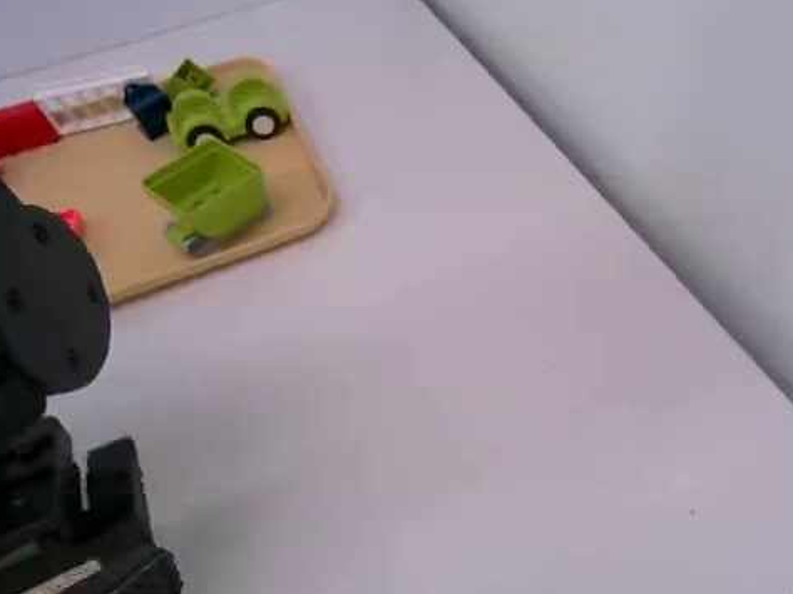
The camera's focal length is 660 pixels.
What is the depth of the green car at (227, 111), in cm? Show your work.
Physical size ~ 9.8 cm
Edges: (168, 120), (286, 103)
Apparent size = sqrt((286 - 168)**2 + (120 - 103)**2) = 119 px
Distance = focal length * physical size / apparent size = 660 * 9.8 / 119 = 54.4 cm
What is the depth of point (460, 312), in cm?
42.7
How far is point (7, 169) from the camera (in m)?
0.558
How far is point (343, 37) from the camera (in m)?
0.663
